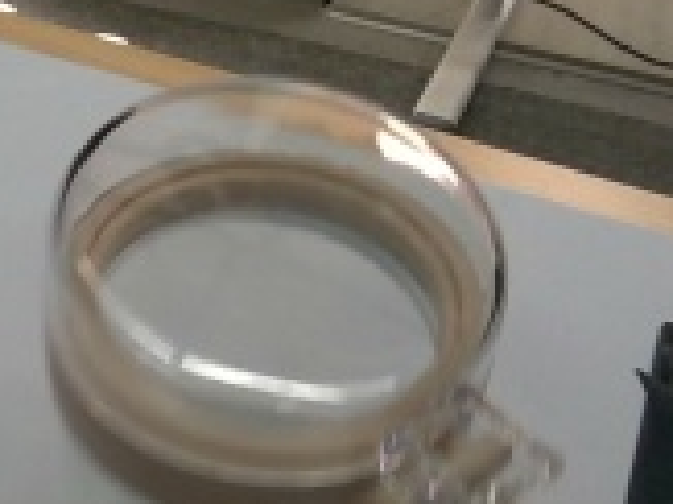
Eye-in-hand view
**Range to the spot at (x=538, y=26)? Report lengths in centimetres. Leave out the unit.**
178.9

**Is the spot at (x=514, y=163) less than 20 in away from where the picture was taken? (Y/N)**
Y

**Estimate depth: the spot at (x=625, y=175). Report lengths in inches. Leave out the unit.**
59.1

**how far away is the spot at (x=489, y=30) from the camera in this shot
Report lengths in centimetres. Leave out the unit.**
169.0

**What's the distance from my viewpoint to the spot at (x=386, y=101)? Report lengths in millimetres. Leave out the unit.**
1542

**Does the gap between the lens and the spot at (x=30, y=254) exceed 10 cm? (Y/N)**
Y

